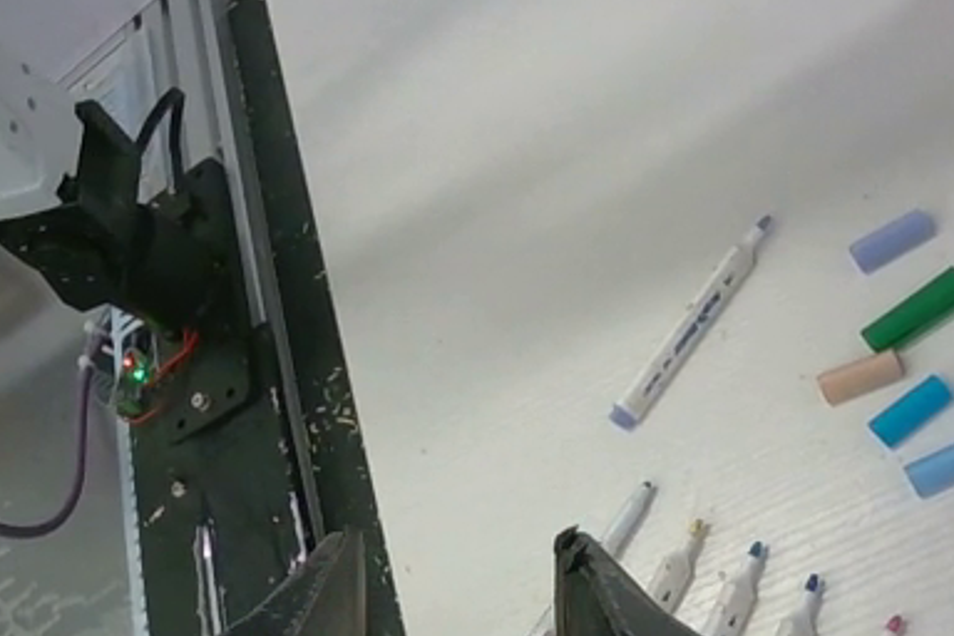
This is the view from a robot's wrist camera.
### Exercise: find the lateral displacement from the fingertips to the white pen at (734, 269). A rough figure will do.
right 12 cm

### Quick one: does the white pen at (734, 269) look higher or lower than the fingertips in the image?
higher

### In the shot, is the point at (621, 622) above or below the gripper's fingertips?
below

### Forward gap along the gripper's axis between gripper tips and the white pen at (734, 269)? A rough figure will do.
about 24 cm

